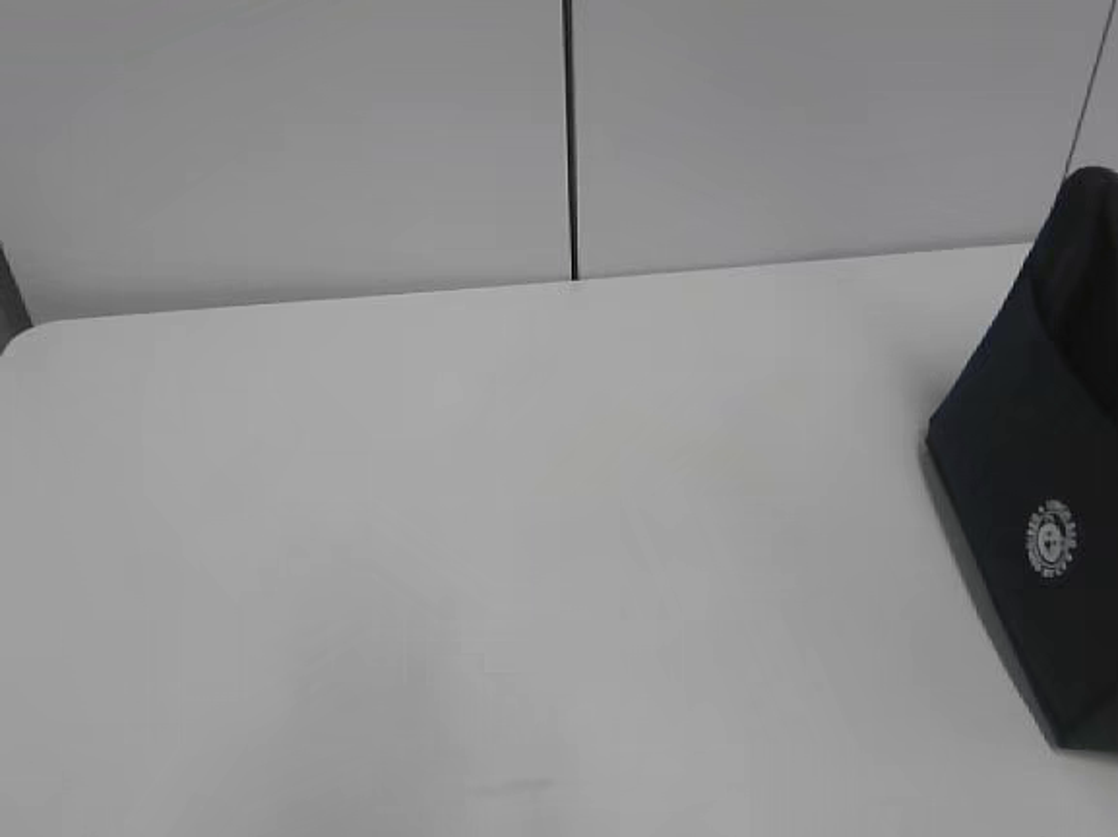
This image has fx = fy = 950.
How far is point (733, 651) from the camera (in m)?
0.458
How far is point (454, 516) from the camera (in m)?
0.530
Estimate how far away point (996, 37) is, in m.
0.646
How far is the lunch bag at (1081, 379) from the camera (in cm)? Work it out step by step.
Actual size ≈ 25.2 cm
Edges: (1081, 167), (1081, 750)
Size in pixels = 750 - 167 = 583 px
Distance from the camera = focal length * actual size / size in pixels = 950 * 25.2 / 583 = 41.1 cm
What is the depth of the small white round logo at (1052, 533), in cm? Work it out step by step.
Actual size ≈ 3.3 cm
Edges: (1052, 500), (1052, 578)
Size in pixels = 578 - 500 = 78 px
Distance from the camera = focal length * actual size / size in pixels = 950 * 3.3 / 78 = 40.2 cm
